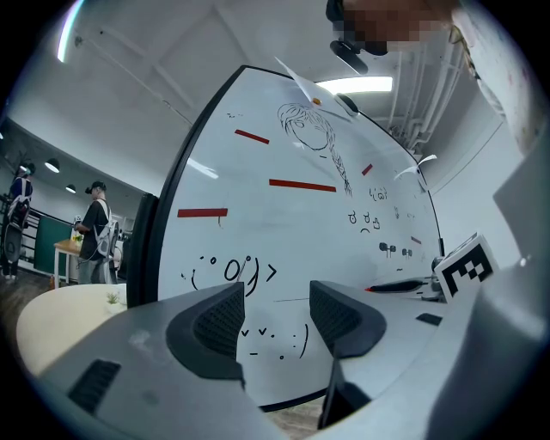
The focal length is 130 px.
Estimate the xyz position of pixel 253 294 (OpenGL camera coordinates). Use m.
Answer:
(-0.029, -0.090, -0.143)

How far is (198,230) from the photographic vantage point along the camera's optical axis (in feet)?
0.470

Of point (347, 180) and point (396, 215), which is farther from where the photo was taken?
point (396, 215)

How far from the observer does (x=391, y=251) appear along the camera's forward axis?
24.3 centimetres

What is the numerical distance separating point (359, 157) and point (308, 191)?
0.226 meters

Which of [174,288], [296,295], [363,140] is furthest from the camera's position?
[363,140]

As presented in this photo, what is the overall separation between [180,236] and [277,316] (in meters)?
0.155

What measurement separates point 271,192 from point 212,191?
0.083 metres

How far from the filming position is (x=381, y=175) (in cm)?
31.5

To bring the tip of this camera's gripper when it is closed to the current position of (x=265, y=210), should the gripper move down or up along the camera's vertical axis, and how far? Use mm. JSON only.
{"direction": "up", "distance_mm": 66}

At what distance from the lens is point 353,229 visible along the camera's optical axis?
0.714 ft

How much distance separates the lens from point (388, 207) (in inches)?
11.10

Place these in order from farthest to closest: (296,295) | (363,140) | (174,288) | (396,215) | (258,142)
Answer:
(363,140) → (396,215) → (258,142) → (296,295) → (174,288)

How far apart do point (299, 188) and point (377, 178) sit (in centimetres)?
27.0

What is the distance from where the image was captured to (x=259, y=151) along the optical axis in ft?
0.656

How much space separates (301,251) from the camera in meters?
0.176

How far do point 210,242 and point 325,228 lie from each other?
0.165 m

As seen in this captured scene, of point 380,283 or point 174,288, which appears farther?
point 380,283

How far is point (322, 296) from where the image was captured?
0.252 feet

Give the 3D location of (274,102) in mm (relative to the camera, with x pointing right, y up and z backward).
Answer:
(-7, 290, -257)

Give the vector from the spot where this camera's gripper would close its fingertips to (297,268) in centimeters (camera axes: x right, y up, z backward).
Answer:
(2.0, -1.3, -5.8)

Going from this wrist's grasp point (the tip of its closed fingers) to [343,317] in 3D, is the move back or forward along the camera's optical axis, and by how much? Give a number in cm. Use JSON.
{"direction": "back", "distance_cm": 5.4}

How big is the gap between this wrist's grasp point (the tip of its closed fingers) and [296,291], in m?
0.068

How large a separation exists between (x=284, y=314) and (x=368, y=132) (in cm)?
61.7

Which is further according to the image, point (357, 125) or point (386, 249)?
point (357, 125)

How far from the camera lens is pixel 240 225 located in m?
0.161

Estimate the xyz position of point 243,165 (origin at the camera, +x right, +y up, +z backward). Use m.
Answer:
(-0.051, 0.083, -0.185)
